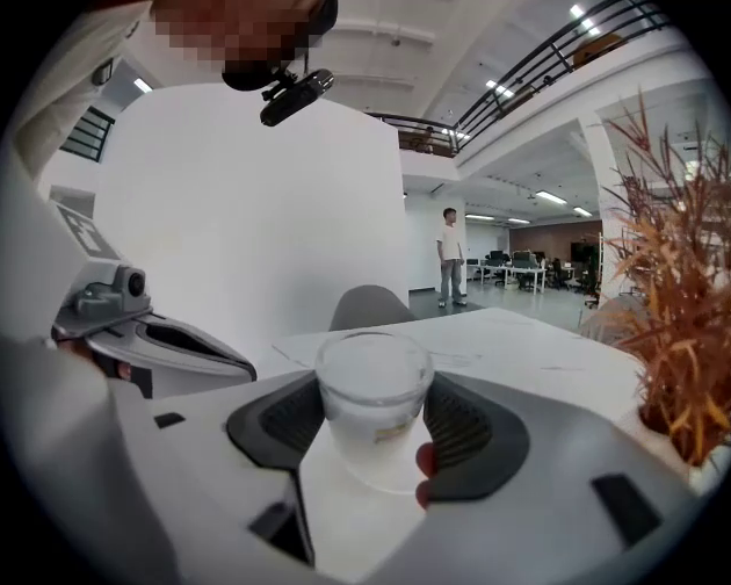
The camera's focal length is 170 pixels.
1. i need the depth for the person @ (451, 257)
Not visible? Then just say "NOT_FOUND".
About 2.84 metres
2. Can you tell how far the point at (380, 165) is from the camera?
About 1.12 metres
